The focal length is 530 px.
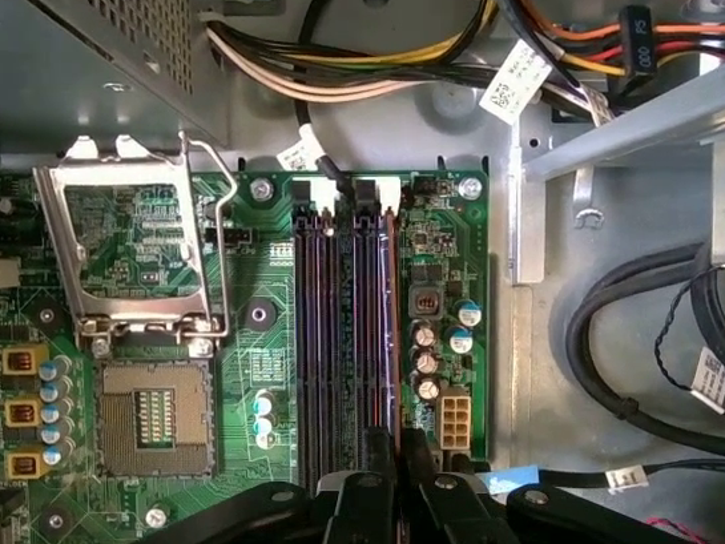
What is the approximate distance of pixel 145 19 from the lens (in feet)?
0.385

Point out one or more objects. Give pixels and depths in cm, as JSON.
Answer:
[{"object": "bare socket", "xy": [161, 415], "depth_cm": 18.3}, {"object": "large green motherboard", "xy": [254, 397], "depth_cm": 18.4}]

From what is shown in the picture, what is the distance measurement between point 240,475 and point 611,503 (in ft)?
0.472

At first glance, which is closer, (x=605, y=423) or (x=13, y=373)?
(x=13, y=373)

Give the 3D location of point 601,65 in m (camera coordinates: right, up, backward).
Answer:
(0.071, 0.061, -0.155)

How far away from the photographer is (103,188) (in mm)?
179

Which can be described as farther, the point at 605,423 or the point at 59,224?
the point at 605,423

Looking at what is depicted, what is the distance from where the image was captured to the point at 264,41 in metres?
0.170

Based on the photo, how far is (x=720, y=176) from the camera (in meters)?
0.140

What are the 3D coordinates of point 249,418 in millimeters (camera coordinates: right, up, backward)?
(-40, -52, -185)

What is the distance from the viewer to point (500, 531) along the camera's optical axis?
0.299 ft

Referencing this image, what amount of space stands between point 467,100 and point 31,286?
0.551 feet

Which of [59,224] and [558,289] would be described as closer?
[59,224]

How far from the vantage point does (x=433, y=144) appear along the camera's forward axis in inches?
7.53

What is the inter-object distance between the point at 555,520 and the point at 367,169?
0.130 meters

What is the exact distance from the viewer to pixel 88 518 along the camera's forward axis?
186 mm

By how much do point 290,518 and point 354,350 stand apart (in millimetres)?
82

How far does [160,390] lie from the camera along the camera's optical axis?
7.21 inches
